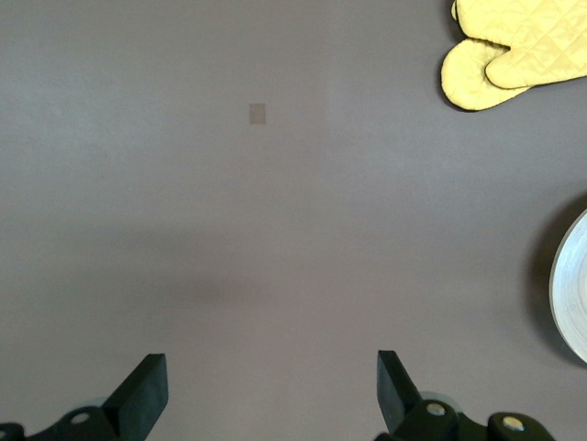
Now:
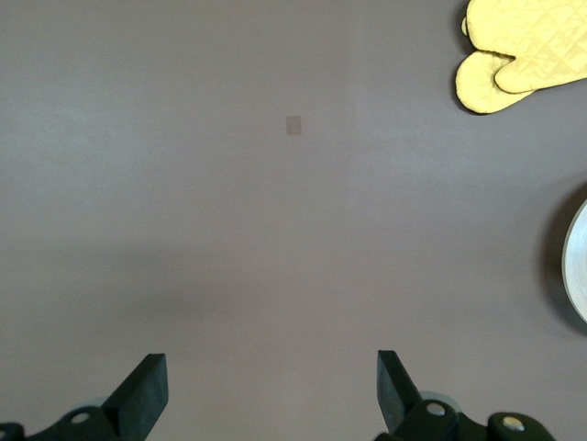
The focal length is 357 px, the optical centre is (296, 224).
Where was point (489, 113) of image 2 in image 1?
[477, 110]
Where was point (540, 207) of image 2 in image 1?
[530, 218]
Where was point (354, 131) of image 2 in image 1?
[324, 124]
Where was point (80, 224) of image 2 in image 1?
[21, 211]
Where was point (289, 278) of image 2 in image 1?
[246, 282]
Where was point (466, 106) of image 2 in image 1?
[452, 100]
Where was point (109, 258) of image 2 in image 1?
[52, 250]
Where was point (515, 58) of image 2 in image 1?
[509, 48]
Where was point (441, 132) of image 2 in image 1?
[423, 129]
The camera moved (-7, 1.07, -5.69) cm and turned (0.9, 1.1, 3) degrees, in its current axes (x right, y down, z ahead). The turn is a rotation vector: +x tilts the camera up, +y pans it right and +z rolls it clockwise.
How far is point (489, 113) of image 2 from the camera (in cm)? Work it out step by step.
In image 1: (477, 110)
Lens distortion: small
Without the rotation = (477, 110) rotated by (-0.9, -1.1, -3) degrees = (462, 108)
Disparity in x = 462 − 489 = -27 px
Pixels from centre = 462 − 296 = 166 px
Depth = (focal length × move right − pixels from centre × move ahead) / disparity = (357 × (-7) − 166 × (-5.69)) / (-27) = (-2499 − (-944.54)) / (-27) = -1554.46 / (-27) = 57.6 cm
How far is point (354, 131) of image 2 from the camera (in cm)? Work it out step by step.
In image 1: (324, 124)
Lens distortion: small
Without the rotation = (324, 124) rotated by (-0.9, -1.1, -3) degrees = (312, 129)
Disparity in x = 312 − 354 = -42 px
Pixels from centre = 312 − 296 = 16 px
Depth = (focal length × move right − pixels from centre × move ahead) / disparity = (357 × (-7) − 16 × (-5.69)) / (-42) = (-2499 − (-91.04)) / (-42) = -2407.96 / (-42) = 57.3 cm
